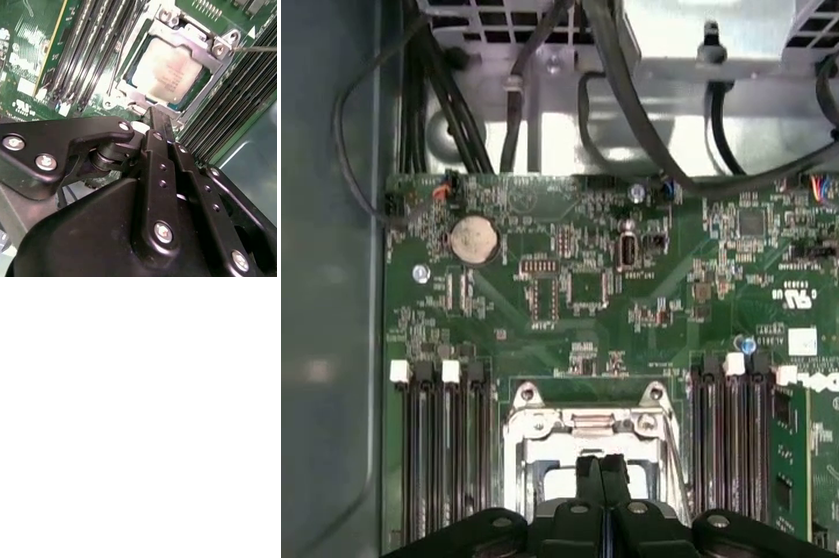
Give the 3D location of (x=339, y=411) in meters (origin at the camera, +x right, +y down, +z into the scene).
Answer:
(-0.081, 0.049, 0.170)

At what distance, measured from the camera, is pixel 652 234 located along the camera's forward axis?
20.4 cm

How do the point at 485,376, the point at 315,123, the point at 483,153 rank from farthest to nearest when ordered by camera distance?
the point at 483,153
the point at 485,376
the point at 315,123

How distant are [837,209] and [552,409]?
0.516 feet

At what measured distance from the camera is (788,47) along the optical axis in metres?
0.21

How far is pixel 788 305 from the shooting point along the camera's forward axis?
20.5 cm

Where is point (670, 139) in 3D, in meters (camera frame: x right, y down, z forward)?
(0.054, -0.067, 0.222)

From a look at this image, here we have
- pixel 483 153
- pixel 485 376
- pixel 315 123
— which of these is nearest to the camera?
pixel 315 123

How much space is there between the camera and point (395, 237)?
0.21 m

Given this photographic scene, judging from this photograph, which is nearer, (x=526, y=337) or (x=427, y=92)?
(x=526, y=337)

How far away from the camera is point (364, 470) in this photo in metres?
0.19

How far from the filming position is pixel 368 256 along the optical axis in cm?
19.7

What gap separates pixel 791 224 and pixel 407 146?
0.18 meters

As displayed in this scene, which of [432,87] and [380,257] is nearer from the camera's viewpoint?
[380,257]

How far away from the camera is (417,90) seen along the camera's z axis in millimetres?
225

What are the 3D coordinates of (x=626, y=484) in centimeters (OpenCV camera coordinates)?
(1.8, 5.7, 12.7)

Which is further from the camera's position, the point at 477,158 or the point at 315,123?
the point at 477,158

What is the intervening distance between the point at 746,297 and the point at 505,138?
0.14 metres

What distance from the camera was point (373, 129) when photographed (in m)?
0.20

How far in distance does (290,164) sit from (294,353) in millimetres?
58

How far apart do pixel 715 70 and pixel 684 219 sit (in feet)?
0.27

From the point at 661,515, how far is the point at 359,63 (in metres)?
0.19

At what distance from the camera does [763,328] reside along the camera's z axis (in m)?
0.20
